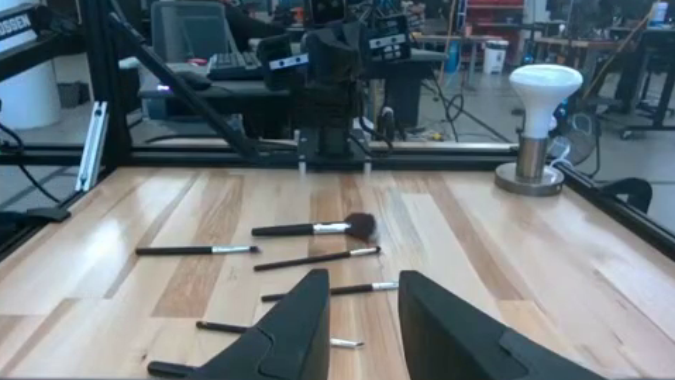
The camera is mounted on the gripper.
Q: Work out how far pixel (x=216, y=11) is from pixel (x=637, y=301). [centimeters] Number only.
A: 221.8
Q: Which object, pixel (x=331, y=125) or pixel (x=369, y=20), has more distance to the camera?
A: pixel (x=331, y=125)
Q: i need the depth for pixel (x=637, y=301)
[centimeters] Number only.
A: 42.6
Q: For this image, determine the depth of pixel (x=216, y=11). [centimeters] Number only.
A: 222.3
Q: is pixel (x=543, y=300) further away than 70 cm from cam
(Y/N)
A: N.
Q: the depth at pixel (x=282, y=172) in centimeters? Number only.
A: 72.9
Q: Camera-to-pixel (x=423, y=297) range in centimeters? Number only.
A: 8.8
